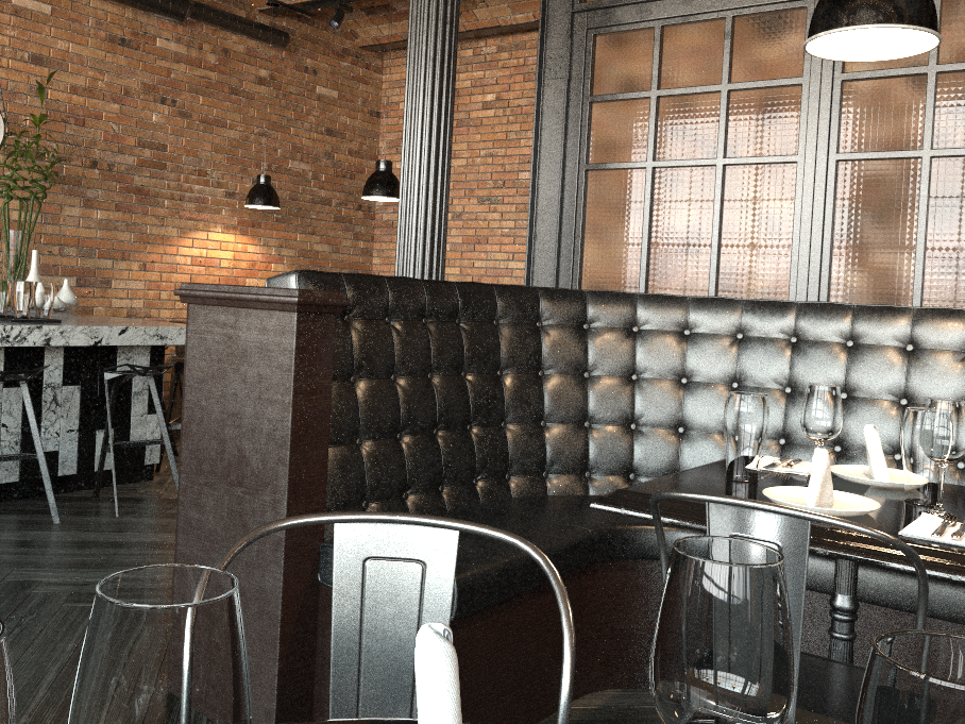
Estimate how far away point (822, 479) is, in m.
1.91
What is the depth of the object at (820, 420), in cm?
218.7
